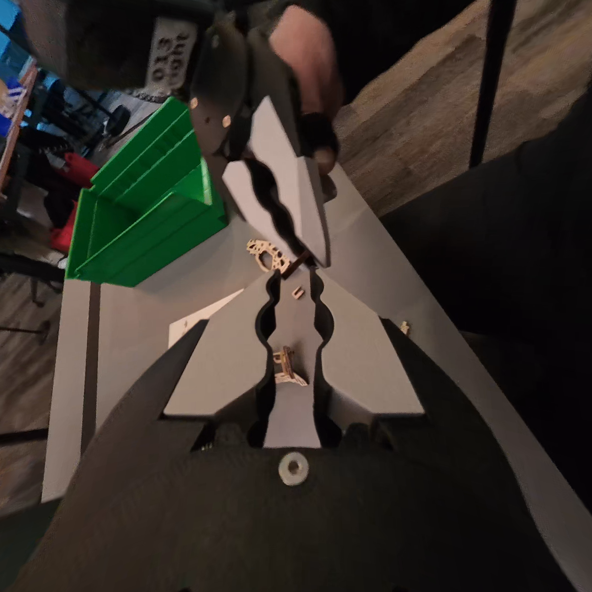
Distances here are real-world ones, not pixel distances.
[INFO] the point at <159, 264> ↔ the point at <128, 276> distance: 0.07 m.
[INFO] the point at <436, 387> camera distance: 0.07 m.
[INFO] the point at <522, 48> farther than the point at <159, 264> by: 0.45 m.
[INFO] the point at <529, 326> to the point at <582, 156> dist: 0.14 m.
